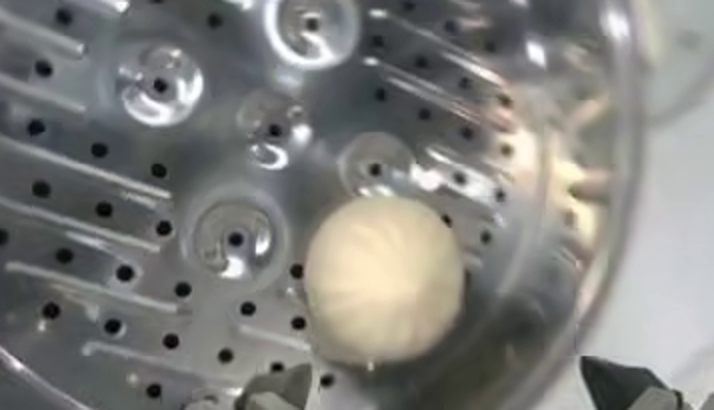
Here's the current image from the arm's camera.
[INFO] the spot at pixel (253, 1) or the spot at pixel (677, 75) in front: the spot at pixel (253, 1)
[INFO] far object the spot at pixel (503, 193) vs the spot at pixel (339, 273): the spot at pixel (503, 193)
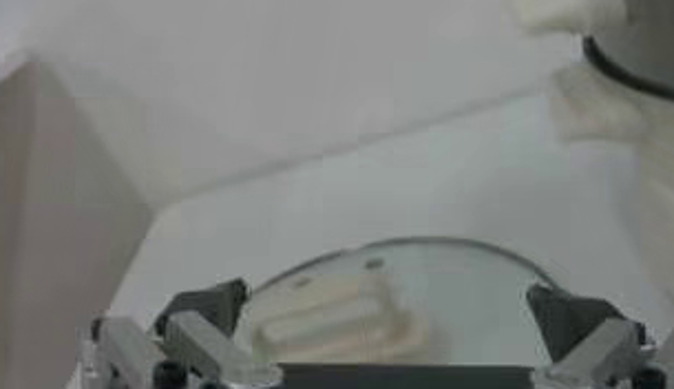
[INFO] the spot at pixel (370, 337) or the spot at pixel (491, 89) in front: the spot at pixel (370, 337)
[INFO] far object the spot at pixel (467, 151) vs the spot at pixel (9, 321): the spot at pixel (9, 321)
